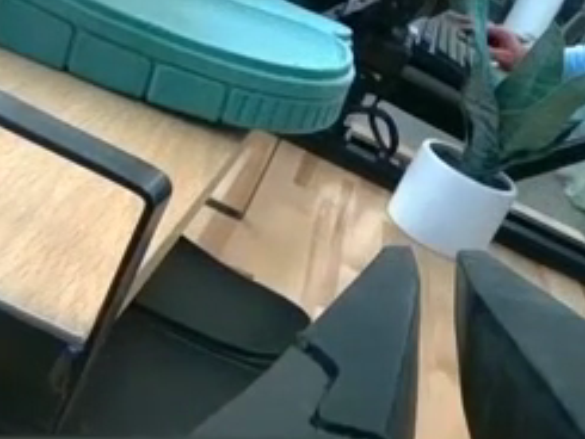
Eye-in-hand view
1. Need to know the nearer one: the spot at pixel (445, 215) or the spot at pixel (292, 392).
Comparing the spot at pixel (445, 215) with the spot at pixel (292, 392), the nearer to the camera is the spot at pixel (292, 392).
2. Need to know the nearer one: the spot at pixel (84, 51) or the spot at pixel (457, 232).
Comparing the spot at pixel (84, 51) with the spot at pixel (457, 232), the nearer to the camera is the spot at pixel (84, 51).
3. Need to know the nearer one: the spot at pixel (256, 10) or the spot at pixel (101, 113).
Comparing the spot at pixel (256, 10) with the spot at pixel (101, 113), the nearer to the camera is the spot at pixel (101, 113).
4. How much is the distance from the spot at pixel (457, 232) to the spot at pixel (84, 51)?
Taking depth into account, the spot at pixel (457, 232) and the spot at pixel (84, 51) are 478 mm apart.
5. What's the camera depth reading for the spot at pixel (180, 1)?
From the lens, the spot at pixel (180, 1) is about 287 mm away.
